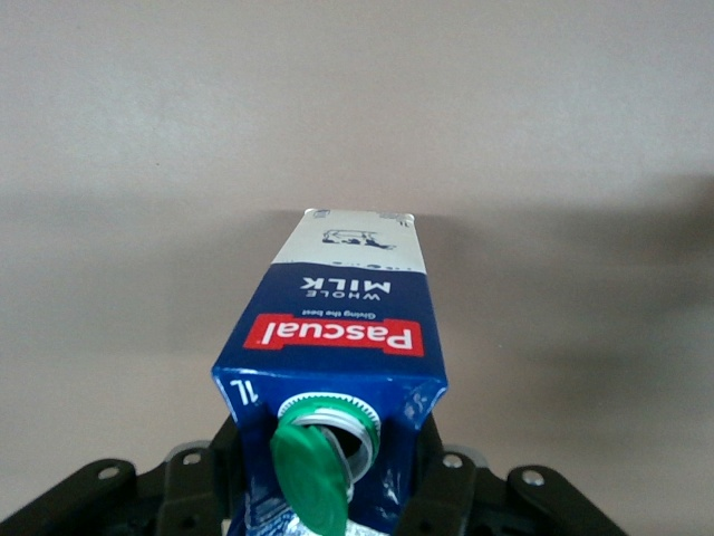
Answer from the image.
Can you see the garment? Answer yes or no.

no

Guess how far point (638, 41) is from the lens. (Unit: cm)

~34.1 centimetres

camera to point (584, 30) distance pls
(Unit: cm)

~33.9 centimetres

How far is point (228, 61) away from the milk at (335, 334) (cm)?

~29.6 centimetres

